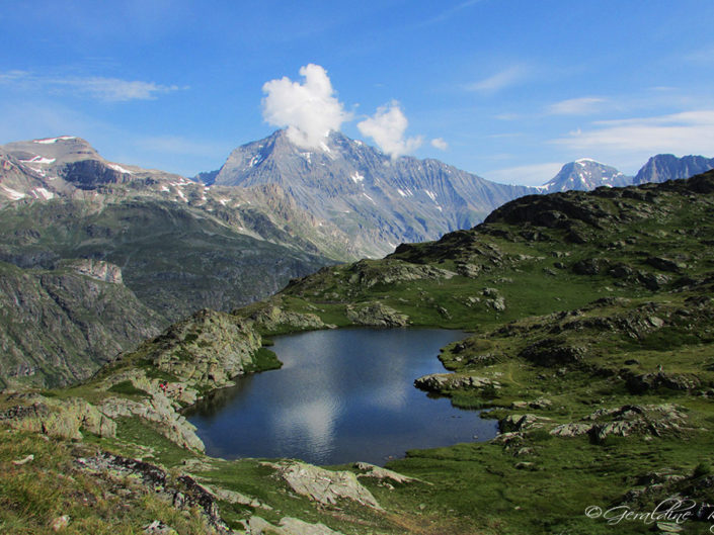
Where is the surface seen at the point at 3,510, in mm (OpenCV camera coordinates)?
(-11282, 7758, 14016)

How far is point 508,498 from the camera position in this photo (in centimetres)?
4416

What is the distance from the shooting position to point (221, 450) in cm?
6981

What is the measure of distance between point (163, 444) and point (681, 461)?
5607 centimetres

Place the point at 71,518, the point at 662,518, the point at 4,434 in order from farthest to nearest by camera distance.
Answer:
the point at 662,518 → the point at 4,434 → the point at 71,518

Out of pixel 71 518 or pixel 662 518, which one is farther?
pixel 662 518

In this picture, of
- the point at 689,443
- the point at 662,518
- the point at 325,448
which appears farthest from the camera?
the point at 325,448

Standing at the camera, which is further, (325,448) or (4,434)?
(325,448)

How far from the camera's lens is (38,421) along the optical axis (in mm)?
32906

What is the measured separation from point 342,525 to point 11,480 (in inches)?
910

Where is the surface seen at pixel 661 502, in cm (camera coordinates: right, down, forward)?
(2367, 1824, 3409)

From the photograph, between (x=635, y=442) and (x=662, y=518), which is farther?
(x=635, y=442)

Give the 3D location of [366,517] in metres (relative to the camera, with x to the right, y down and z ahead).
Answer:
(0.73, 20.01, 35.12)

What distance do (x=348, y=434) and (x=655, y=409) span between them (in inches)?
1784

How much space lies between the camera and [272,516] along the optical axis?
2978cm

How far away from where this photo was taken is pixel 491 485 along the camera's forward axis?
48.2m

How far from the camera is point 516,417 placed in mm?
74625

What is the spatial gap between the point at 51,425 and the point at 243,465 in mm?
19120

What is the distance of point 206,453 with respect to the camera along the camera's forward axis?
6781 cm

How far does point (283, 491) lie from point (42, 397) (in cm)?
2983

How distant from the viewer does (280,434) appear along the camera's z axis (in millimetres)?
75562

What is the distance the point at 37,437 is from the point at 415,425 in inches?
2504

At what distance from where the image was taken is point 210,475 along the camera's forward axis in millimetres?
38438
